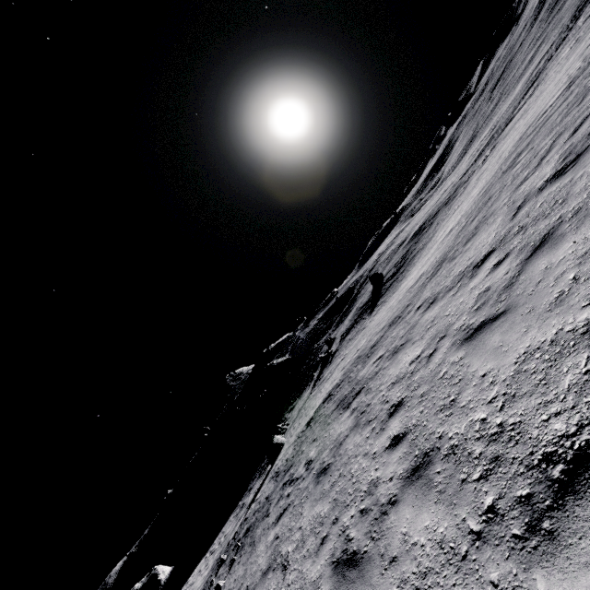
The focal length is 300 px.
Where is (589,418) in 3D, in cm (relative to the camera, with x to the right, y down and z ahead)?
(237, 100, 237)

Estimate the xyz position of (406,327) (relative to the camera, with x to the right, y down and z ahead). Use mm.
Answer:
(3727, 1098, 9898)

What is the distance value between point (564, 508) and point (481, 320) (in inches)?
137

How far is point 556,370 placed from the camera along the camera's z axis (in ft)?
9.78

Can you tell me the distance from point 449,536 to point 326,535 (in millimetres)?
3375

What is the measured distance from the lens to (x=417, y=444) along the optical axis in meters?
4.51

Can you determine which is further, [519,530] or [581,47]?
[581,47]

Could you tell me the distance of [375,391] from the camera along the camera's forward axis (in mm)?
8336

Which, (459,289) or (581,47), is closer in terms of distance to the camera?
(459,289)

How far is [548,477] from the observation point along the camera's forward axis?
2.37 metres

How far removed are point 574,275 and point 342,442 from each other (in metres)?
6.60

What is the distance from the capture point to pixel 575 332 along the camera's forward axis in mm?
3062

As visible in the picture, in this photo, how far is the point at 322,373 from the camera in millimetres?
28750

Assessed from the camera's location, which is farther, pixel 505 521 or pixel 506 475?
pixel 506 475

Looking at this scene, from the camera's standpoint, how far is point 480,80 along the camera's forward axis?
3054 inches

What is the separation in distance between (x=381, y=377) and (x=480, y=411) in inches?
205

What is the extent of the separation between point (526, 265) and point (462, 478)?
3659 mm

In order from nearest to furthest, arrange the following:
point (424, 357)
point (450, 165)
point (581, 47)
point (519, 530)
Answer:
point (519, 530), point (424, 357), point (581, 47), point (450, 165)

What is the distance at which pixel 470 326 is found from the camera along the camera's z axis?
539 cm

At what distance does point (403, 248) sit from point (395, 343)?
74.7 ft

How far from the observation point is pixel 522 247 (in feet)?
18.1

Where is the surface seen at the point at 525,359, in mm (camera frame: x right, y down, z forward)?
(2730, 772, 3502)

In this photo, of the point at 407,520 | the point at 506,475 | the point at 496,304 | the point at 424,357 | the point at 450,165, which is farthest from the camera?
the point at 450,165
